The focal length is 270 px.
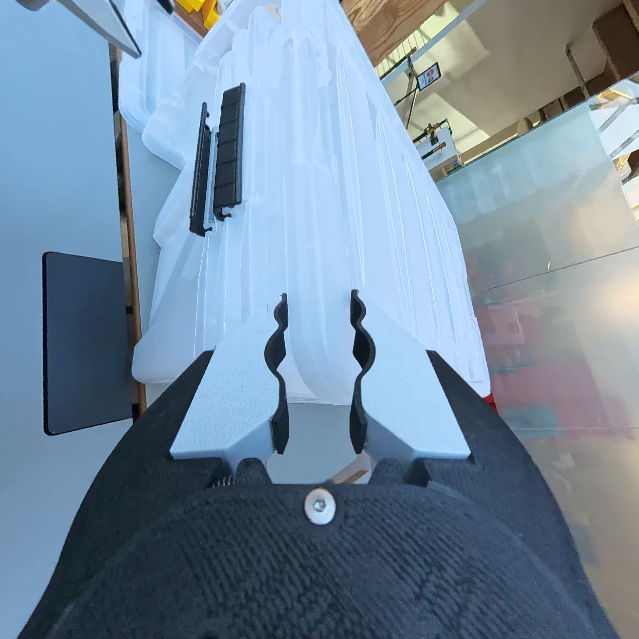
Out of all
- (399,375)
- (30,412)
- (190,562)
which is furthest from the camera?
(30,412)

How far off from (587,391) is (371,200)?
2090 millimetres

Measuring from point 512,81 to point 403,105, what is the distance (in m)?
1.904

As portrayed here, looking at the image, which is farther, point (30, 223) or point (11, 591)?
point (30, 223)

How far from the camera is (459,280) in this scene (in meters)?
0.462

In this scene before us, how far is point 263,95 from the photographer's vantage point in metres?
0.220

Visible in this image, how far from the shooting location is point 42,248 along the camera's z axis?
379mm

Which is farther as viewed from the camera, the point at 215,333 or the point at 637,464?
the point at 637,464

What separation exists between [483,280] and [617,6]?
5.641 metres

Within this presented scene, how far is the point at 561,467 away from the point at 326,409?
1815mm

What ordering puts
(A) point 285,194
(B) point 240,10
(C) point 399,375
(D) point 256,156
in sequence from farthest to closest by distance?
1. (B) point 240,10
2. (D) point 256,156
3. (A) point 285,194
4. (C) point 399,375

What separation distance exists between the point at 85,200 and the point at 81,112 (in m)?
0.170

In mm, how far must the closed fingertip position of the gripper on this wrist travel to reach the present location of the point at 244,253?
68

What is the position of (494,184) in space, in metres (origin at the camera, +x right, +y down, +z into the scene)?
(1.261, -0.972, 1.936)

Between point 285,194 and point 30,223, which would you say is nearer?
point 285,194

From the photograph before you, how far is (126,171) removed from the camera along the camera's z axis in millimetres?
497

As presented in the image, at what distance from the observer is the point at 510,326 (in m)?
1.815

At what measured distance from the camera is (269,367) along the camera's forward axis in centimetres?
8.6

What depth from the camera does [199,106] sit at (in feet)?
1.441

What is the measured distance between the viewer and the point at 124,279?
44.9 cm

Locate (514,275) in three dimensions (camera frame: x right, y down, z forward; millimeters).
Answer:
(1319, -301, 1814)

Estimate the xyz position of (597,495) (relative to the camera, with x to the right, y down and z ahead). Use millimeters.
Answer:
(1588, 1008, 1533)

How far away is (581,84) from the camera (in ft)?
14.381

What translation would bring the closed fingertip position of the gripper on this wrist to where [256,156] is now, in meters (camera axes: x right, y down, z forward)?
(-0.049, -0.111, 0.054)

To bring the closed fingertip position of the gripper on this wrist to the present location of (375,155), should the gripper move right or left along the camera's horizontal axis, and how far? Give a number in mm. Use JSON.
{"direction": "right", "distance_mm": 55}

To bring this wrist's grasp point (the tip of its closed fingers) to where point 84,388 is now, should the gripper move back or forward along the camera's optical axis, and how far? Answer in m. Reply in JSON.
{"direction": "forward", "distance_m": 0.222}

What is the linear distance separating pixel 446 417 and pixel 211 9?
3.431ft
